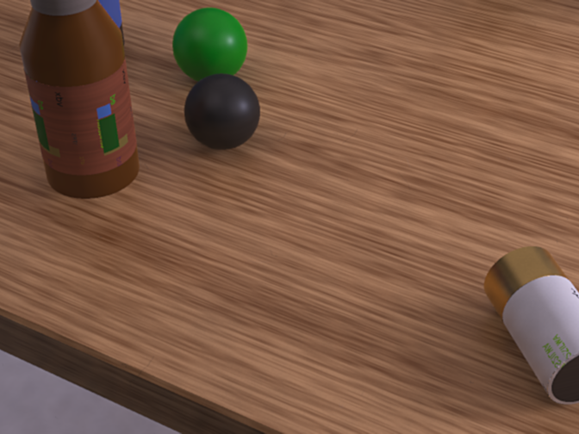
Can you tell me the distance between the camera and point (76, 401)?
1.37 m

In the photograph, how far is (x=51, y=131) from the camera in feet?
1.63

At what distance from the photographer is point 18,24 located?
656 millimetres

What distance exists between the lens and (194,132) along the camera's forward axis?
1.752 ft

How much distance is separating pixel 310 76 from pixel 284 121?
0.05 meters

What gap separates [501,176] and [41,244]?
23.2 centimetres

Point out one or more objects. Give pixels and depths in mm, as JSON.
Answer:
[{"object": "battery", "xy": [552, 325], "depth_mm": 405}, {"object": "ball", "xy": [221, 111], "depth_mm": 523}]

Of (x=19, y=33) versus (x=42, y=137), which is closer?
(x=42, y=137)

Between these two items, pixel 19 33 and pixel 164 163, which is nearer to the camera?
pixel 164 163

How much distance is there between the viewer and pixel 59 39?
46.8 cm

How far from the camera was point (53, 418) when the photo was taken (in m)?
1.35

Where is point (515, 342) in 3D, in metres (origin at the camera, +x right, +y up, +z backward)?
(0.094, -0.052, -0.428)

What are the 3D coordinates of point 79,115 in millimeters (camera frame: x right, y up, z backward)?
(-98, 48, -488)

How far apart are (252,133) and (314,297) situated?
0.11 m

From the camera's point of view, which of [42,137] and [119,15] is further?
[119,15]

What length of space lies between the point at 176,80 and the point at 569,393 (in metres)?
0.30

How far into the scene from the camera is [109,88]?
1.601ft

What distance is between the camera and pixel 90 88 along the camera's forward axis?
481 mm
